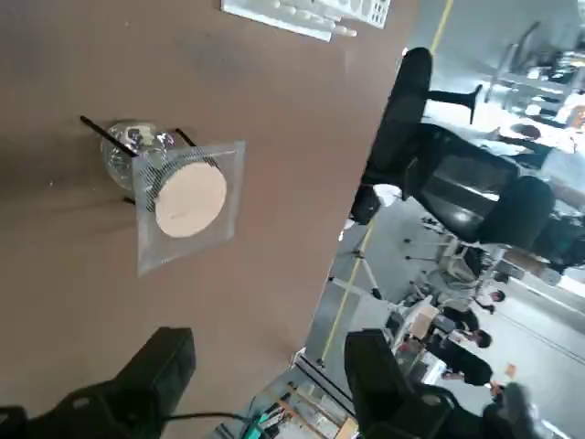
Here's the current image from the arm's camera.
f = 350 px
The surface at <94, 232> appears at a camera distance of 43.4 cm.
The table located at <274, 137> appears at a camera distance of 59.7 cm.
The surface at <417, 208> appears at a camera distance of 387.2 cm.
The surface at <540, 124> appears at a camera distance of 462.3 cm.
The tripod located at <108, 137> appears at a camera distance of 35.2 cm.
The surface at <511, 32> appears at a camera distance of 346.1 cm.
